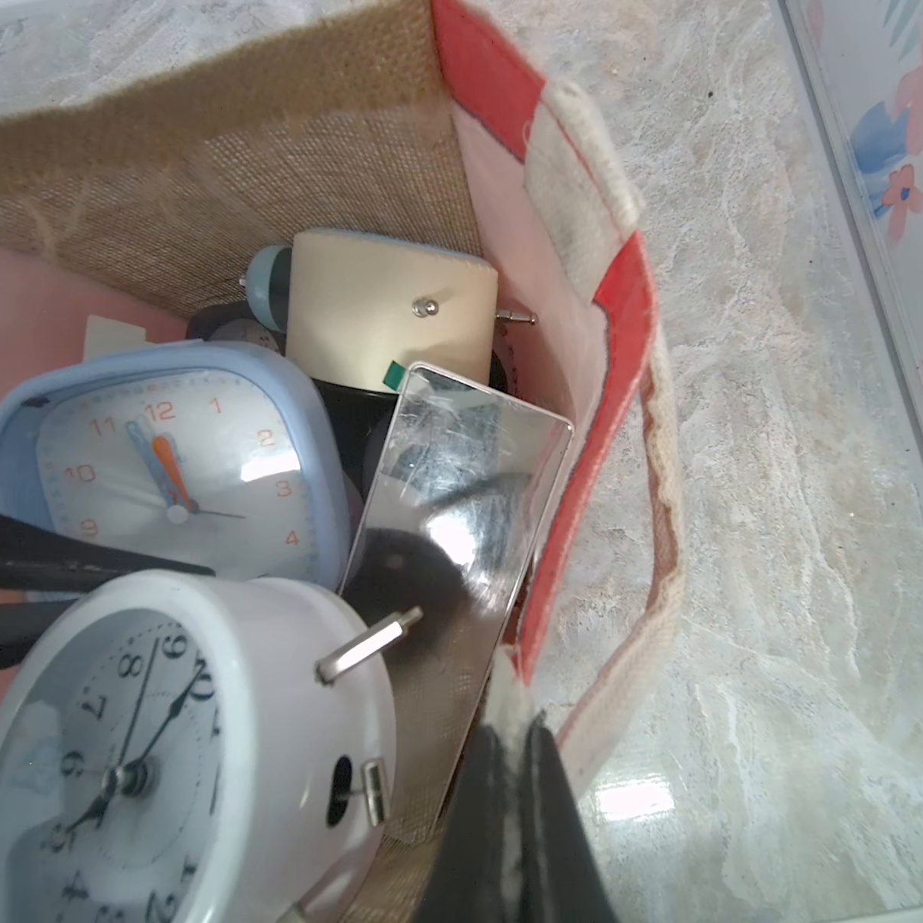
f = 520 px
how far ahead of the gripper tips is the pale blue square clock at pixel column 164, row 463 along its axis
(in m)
Roughly 0.098m.

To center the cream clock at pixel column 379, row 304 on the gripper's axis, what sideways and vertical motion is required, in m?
You'd move 0.061m to the left and 0.049m up.

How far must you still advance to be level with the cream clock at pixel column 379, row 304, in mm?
Looks like 140mm.

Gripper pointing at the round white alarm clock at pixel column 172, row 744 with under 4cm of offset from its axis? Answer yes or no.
no

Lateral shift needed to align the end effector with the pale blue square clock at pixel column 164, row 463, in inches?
Maybe 5.1in to the left.

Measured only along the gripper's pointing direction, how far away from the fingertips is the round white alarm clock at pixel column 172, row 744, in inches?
Something like 0.6in.

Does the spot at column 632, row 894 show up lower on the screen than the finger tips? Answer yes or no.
Yes.

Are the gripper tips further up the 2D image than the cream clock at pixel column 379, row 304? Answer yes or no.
No.

